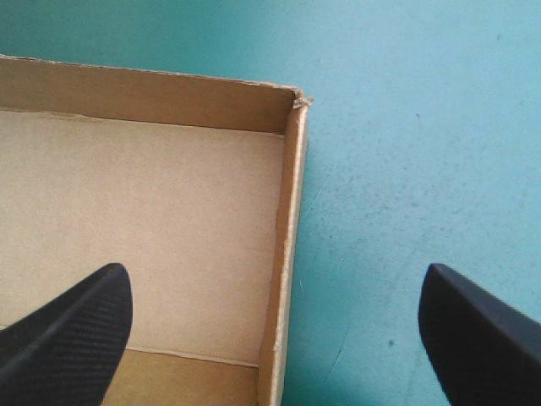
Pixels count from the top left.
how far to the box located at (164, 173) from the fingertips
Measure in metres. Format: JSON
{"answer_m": 0.234}

